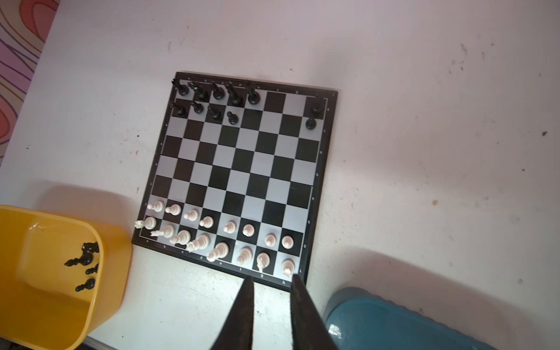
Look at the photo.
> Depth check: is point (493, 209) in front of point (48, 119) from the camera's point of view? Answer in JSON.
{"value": true}
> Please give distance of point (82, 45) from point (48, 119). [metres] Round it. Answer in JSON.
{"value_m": 0.16}
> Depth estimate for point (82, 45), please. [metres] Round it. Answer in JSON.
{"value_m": 0.42}
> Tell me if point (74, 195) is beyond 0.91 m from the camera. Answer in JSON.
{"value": false}
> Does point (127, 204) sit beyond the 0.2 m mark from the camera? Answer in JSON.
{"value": true}
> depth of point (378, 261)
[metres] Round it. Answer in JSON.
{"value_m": 0.27}
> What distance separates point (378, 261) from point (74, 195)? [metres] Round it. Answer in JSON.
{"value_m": 0.53}
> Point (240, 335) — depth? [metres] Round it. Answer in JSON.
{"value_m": 0.06}
